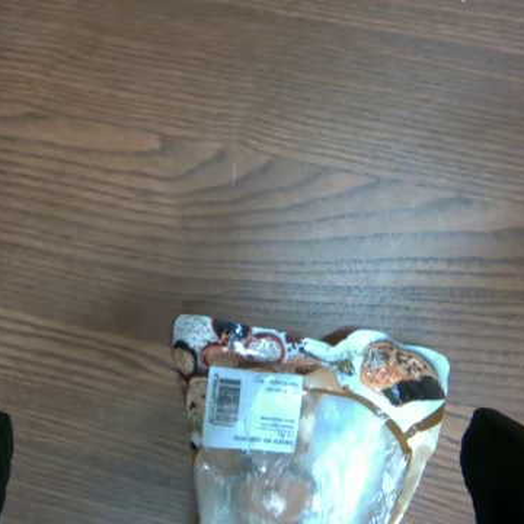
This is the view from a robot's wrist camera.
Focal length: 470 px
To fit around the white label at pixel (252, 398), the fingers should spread 2 in.
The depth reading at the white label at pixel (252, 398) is 10 in.
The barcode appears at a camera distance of 10 in.
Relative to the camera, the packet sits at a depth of 10 in.
